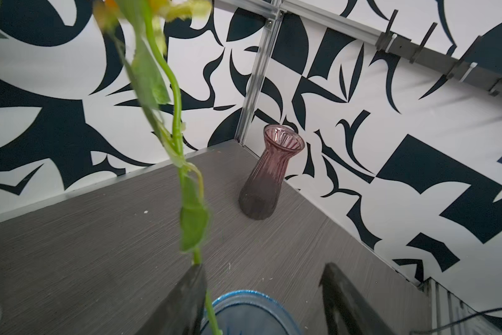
Along the approach axis only, how far from the fingertips to the purple vase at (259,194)?
0.36 metres
